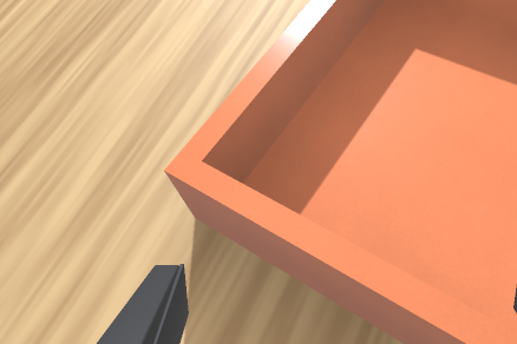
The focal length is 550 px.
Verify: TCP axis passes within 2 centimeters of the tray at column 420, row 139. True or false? false
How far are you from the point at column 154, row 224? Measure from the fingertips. approx. 9.3 centimeters
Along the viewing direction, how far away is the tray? approx. 18.1 centimeters
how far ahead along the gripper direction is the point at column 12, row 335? approx. 4.5 centimeters
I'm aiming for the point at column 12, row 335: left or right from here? left
